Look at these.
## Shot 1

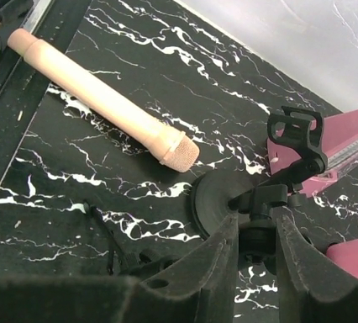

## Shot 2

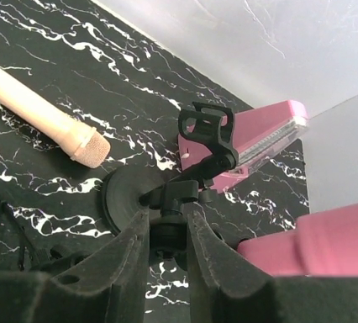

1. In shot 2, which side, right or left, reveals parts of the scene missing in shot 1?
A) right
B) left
A
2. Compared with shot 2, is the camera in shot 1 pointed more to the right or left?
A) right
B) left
B
